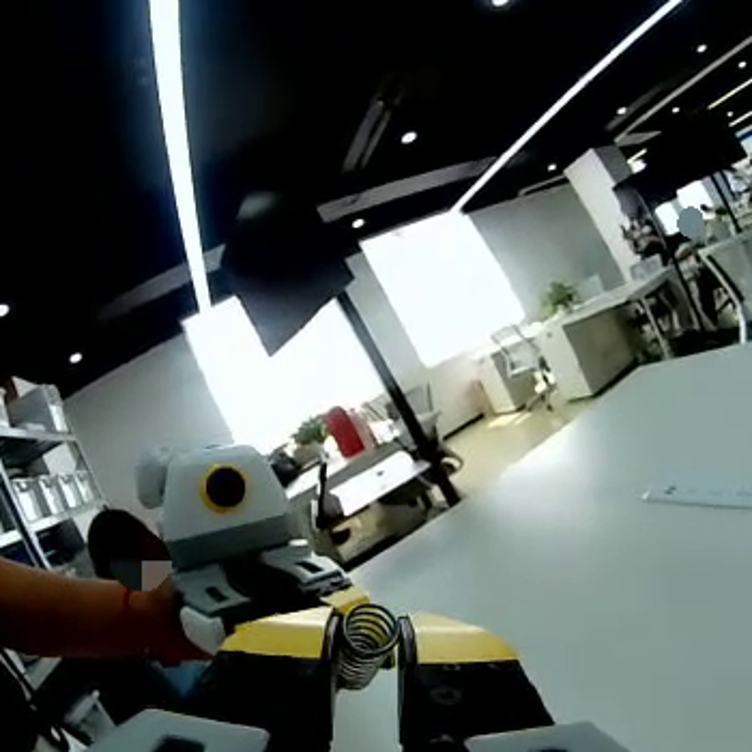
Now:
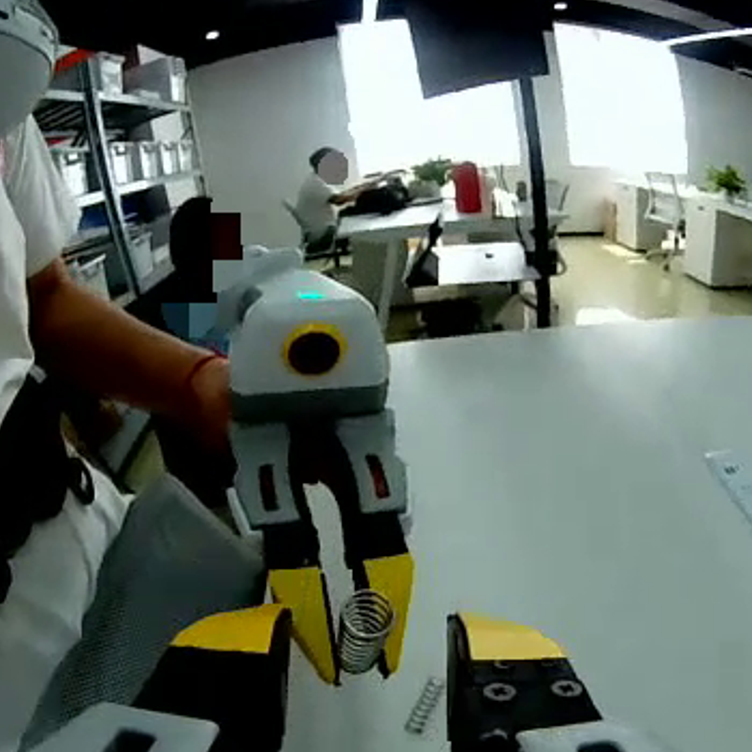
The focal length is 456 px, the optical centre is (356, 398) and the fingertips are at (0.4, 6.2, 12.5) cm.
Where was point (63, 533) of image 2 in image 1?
out of view
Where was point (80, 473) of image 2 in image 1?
[49, 727]
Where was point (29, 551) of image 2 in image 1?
out of view
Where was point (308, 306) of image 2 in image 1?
[211, 453]
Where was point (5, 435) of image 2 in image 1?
out of view
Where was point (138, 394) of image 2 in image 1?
[83, 641]
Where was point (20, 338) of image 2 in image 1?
out of view
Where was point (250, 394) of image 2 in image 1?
[185, 538]
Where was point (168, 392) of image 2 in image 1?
[109, 628]
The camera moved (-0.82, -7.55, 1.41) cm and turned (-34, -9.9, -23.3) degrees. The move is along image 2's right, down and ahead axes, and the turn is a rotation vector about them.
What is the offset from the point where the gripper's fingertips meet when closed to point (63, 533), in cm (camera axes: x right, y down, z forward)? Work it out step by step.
In image 1: out of view, so can't triangulate
Estimated depth ≈ 23.8 cm
Right of the camera ≈ -18.6 cm
Down from the camera ≈ 8.6 cm
Offset = (right, down, depth) - fingertips = (-18.6, 8.6, 23.8) - (0.4, 6.2, 12.5) = (-19.0, 2.4, 11.3) cm
If I closed now, would that point be between the fingertips? no
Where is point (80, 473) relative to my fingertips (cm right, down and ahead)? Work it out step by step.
In image 1: (49, 727)
Lens distortion: too large to triangulate
Estimated depth ≈ 28.4 cm
Right of the camera ≈ -20.0 cm
Down from the camera ≈ 5.4 cm
Offset = (right, down, depth) - fingertips = (-20.0, 5.4, 28.4) - (0.4, 6.2, 12.5) = (-20.4, -0.8, 15.9) cm
If I closed now, would that point be between the fingertips? no
